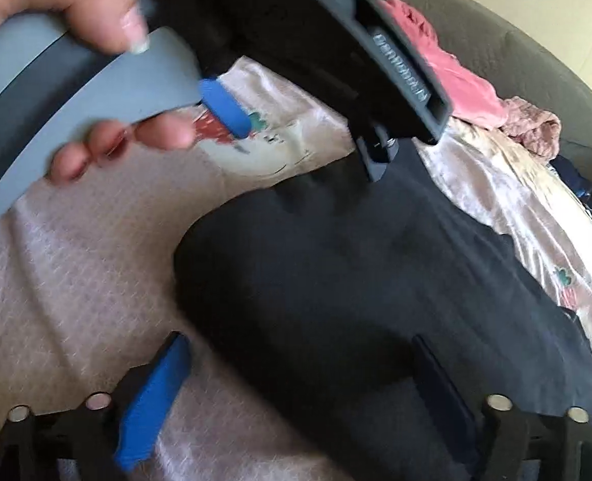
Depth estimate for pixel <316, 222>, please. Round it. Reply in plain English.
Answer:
Measured from the camera, pixel <316, 222> is 14cm away.
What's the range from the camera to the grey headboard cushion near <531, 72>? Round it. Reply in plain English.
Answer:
The distance from the camera to the grey headboard cushion near <531, 72> is 122cm.
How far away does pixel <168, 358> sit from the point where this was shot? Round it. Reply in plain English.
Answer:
The estimated depth of pixel <168, 358> from the camera is 9cm.
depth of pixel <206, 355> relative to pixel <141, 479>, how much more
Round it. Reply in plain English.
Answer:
Relative to pixel <141, 479>, pixel <206, 355> is further back by 4cm.
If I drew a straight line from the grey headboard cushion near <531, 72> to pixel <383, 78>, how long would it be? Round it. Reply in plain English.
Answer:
distance from the grey headboard cushion near <531, 72> to pixel <383, 78> is roughly 198cm
